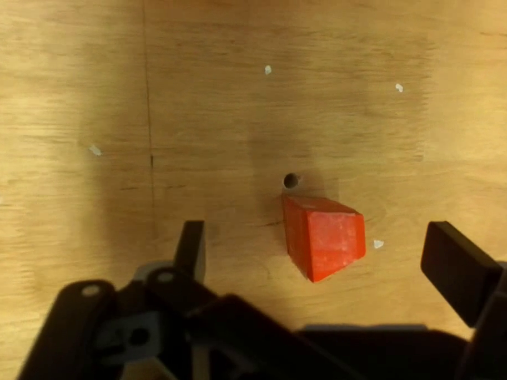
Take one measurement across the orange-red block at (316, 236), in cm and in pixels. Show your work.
Physical size ≈ 4.5 cm
Endpoints: (286, 239), (364, 232)
Apparent size = √((364 - 286)² + (239 - 232)²) = 78 px
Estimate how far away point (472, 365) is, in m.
0.07
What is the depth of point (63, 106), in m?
0.20
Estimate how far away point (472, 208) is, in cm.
28.0
